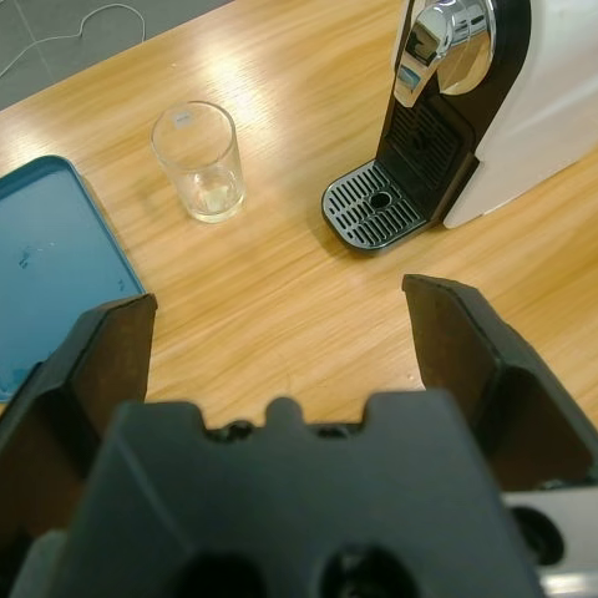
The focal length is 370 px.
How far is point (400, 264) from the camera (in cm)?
35.1
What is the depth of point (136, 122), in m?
0.423
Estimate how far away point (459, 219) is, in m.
0.340
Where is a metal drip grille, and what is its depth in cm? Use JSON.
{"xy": [364, 206], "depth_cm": 34.7}
